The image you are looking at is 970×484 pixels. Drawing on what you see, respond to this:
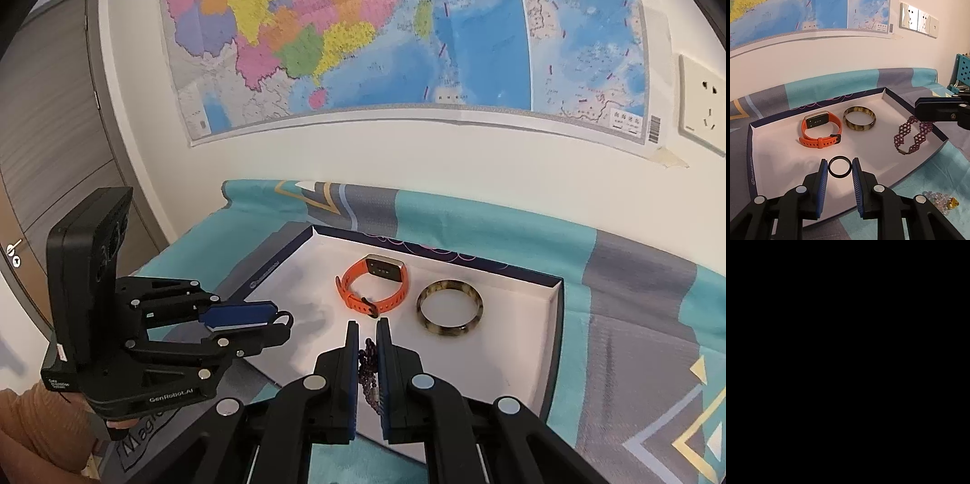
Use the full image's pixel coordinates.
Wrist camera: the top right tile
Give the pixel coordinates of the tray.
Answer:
(765, 163)

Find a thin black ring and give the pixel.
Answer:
(839, 167)

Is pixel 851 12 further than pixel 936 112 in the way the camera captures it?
Yes

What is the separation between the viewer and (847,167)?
12.5cm

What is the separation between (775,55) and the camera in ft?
0.778

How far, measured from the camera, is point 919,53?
0.442m

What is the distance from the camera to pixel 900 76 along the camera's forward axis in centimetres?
42.7

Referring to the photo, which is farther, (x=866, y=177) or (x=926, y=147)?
(x=926, y=147)

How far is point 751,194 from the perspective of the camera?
0.357 ft

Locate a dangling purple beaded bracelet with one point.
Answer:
(913,135)

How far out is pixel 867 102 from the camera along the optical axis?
1.006ft

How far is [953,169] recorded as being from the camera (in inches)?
7.24

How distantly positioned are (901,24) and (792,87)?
36.9cm

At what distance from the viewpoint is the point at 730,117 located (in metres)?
0.223

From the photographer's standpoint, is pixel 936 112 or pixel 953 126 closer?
pixel 936 112

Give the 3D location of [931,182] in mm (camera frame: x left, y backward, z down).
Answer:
(-125, -170, 91)

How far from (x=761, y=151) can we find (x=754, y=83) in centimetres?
15.7

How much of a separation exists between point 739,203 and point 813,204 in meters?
0.149

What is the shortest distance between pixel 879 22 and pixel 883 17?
0.021 metres

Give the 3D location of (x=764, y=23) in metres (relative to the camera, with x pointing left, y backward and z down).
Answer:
(0.161, -0.184, -0.194)

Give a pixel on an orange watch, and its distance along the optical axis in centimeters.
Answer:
(821,129), 23.6 centimeters
